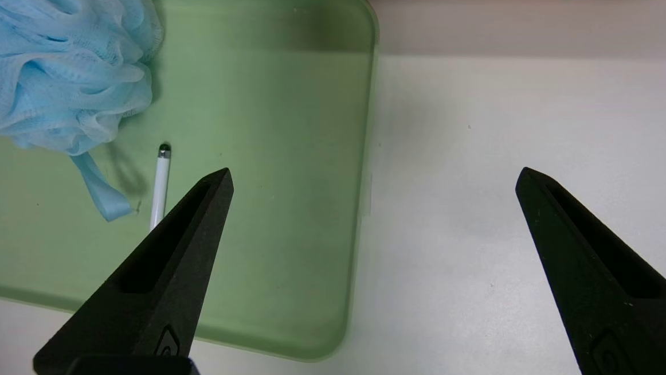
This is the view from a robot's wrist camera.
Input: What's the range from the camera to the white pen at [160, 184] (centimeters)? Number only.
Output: 29.9
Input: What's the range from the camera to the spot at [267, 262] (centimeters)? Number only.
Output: 28.8
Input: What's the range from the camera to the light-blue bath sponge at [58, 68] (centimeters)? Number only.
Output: 21.8
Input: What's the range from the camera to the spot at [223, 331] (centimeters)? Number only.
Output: 29.8
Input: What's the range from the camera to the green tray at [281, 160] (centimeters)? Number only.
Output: 28.2
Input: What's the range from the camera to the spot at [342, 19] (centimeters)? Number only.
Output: 26.8
